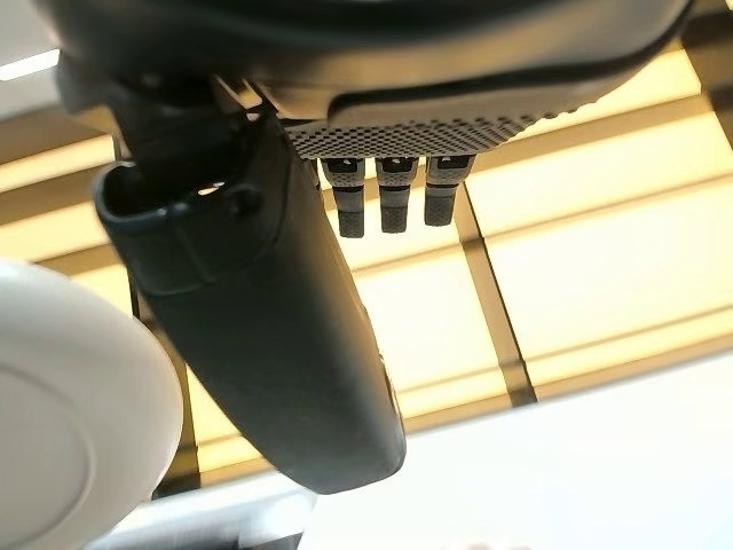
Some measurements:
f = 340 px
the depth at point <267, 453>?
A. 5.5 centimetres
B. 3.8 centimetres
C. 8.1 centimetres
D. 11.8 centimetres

C.

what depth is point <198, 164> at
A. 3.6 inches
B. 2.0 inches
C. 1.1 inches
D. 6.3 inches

B.

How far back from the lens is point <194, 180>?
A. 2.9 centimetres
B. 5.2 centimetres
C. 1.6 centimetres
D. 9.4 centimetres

B.

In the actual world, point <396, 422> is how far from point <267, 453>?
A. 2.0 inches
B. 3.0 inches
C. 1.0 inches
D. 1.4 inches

D.

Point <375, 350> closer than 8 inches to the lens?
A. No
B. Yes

B.

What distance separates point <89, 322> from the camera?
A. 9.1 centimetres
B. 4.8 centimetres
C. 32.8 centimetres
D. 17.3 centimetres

D.

